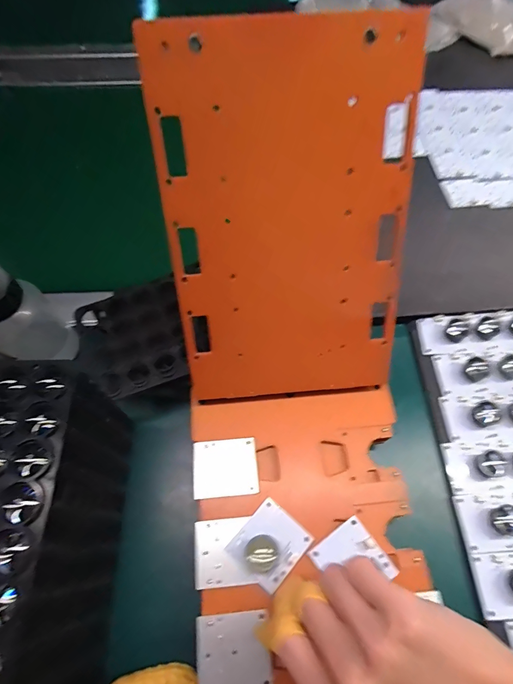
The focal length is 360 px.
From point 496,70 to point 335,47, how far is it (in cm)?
54.9

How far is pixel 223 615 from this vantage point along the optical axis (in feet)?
0.750

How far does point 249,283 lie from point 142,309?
11.7 cm

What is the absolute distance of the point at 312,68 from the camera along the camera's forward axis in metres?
0.223

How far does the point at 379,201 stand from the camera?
247mm

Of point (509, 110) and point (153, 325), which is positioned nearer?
point (153, 325)

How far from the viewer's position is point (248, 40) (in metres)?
0.215

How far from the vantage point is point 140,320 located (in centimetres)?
32.8

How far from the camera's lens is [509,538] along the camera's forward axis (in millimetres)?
271

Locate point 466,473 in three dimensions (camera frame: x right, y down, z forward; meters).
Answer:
(0.182, 0.114, 0.298)

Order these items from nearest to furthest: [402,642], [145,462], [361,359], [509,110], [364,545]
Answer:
[402,642] → [364,545] → [361,359] → [145,462] → [509,110]

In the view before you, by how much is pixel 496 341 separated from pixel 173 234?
12.89 inches

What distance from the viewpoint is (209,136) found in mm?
223

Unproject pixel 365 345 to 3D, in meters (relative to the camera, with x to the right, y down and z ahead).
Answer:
(0.087, 0.004, 0.285)

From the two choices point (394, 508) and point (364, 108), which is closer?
point (364, 108)

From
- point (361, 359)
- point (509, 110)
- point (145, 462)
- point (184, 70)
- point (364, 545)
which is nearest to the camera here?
point (184, 70)

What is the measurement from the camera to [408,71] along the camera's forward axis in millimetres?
222

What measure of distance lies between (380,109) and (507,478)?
29.7cm

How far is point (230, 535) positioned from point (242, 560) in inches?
0.76

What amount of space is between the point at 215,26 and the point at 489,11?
678 millimetres

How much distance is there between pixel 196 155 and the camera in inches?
8.88

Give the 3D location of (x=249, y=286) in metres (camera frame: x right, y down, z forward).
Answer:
(-0.005, -0.039, 0.268)

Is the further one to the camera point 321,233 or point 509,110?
point 509,110
